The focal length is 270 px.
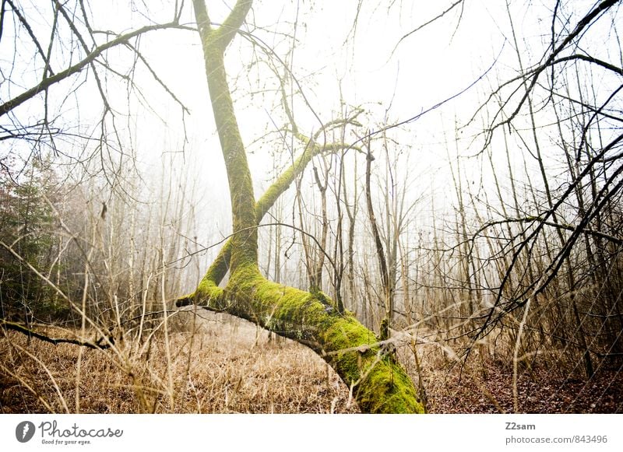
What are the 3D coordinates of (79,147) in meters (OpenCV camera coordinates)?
(-1.57, -0.53, 1.81)

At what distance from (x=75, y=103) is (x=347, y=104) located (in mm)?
1802

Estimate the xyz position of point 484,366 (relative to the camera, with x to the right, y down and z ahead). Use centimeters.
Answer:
(119, 97, 184)

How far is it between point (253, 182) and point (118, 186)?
3.25ft

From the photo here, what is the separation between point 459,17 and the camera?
128 cm

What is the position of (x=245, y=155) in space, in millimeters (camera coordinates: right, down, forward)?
(-471, -507, 1911)

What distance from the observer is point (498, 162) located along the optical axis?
1967mm

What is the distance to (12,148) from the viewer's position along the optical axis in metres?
1.59

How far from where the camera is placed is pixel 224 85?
75.9 inches

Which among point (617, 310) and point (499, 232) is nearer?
point (617, 310)

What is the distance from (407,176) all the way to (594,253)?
6.18 ft

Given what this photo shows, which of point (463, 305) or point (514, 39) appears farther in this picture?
point (463, 305)

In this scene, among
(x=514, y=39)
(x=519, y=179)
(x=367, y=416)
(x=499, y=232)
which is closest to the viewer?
(x=367, y=416)

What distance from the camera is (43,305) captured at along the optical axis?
1.53m

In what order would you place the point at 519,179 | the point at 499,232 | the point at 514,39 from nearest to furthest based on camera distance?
the point at 514,39 < the point at 519,179 < the point at 499,232

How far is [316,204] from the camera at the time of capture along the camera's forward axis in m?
2.38

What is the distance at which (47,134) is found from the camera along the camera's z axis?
1.71 metres

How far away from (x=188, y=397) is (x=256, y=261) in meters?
0.89

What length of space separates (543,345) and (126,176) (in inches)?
118

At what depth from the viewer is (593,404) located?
117cm

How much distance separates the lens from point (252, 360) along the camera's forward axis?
7.09ft

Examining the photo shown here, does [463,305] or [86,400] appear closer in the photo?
[86,400]

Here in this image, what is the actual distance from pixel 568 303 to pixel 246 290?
1792mm
